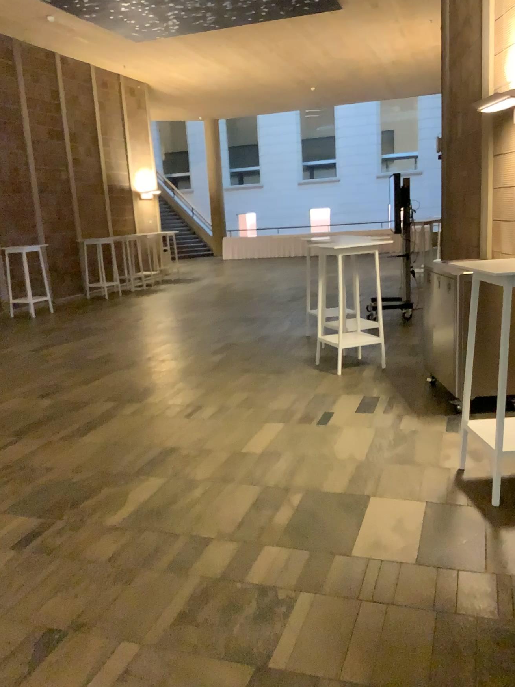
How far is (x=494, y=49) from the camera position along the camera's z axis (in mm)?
4707

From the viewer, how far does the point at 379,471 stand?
364 cm

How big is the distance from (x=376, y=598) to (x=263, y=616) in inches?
17.7

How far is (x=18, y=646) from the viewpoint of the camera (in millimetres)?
2306

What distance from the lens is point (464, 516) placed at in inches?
121

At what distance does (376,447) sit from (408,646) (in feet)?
6.08

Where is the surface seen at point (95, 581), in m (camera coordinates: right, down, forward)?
(-0.70, 1.02, 2.71)

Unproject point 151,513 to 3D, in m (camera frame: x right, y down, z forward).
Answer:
(-0.55, 0.88, 3.29)

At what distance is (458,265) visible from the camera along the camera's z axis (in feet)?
10.9

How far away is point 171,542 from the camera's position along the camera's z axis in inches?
117

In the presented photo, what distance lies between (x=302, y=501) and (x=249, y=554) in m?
0.57

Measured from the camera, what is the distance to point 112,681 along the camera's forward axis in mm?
2110

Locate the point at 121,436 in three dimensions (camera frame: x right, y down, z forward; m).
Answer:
(-0.95, 0.65, 4.45)

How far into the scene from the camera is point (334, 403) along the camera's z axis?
4903 mm

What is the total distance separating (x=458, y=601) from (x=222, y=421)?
248 cm

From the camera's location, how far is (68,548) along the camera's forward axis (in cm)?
299

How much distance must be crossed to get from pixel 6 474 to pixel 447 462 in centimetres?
267

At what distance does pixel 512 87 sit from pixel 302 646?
414 cm
